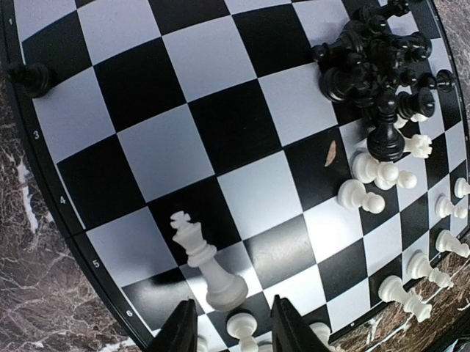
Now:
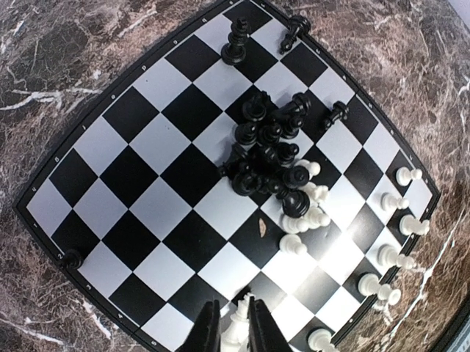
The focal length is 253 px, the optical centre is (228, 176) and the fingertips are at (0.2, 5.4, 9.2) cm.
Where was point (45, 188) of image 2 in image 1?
out of view
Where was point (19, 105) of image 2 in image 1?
out of view
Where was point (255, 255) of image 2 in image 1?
[306, 188]
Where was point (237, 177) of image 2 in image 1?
[334, 70]
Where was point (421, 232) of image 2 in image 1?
[463, 254]
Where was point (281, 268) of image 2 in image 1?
[326, 222]
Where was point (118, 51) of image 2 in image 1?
out of view
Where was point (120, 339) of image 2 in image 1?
[48, 238]
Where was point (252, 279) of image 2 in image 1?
[287, 221]
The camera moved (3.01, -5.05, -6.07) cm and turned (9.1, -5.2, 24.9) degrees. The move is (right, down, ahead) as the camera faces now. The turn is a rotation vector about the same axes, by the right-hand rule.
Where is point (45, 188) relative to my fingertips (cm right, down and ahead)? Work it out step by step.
Match in image 1: out of view, so can't triangulate
Depth ~ 15.7 cm
Right of the camera ~ -14.0 cm
Down from the camera ~ 0.9 cm
From the fingertips = (right, down, depth) - fingertips = (-14.0, 0.9, 15.7) - (0.2, 5.4, 9.2) = (-14.2, -4.5, 6.5) cm
Between the fingers? no
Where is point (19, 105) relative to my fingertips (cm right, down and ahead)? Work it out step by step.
Match in image 1: out of view, so can't triangulate
Depth ~ 17.2 cm
Right of the camera ~ -19.5 cm
Down from the camera ~ -6.7 cm
From the fingertips = (right, down, depth) - fingertips = (-19.5, -6.7, 17.2) - (0.2, 5.4, 9.2) = (-19.7, -12.1, 8.0) cm
Between the fingers? no
